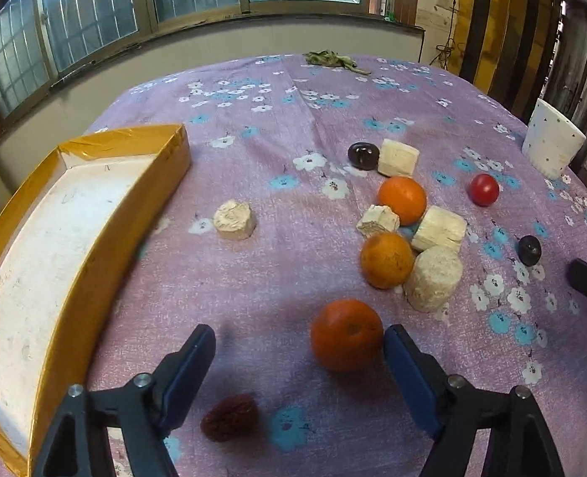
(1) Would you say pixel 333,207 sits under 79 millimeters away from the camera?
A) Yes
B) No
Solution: B) No
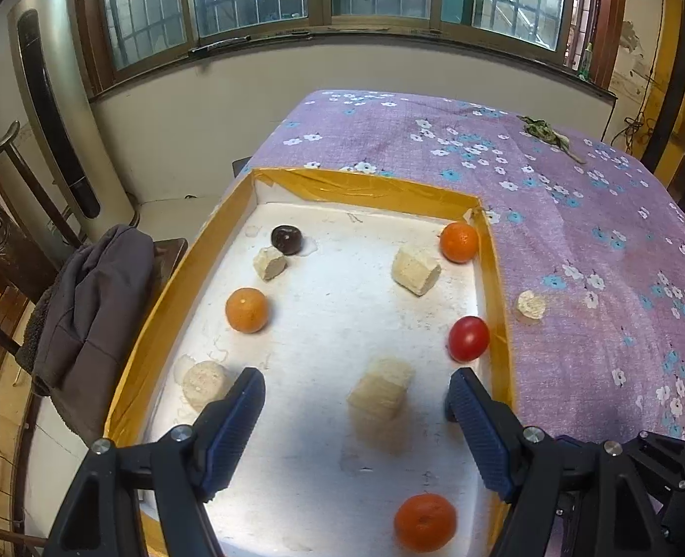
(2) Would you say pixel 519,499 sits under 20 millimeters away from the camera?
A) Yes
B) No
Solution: B) No
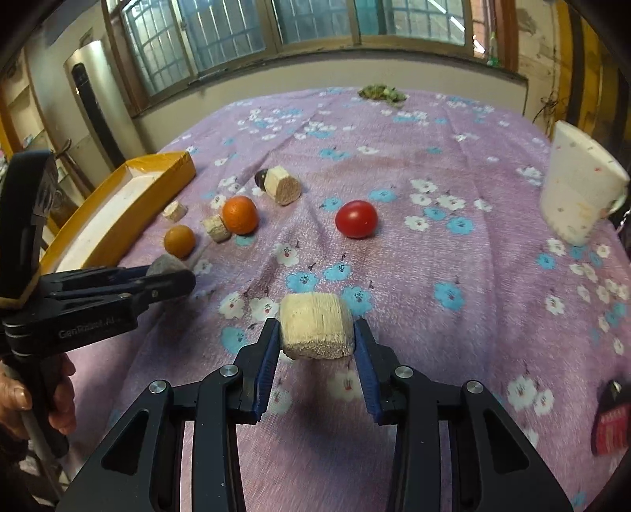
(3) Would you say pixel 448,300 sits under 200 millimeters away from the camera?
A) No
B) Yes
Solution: B) Yes
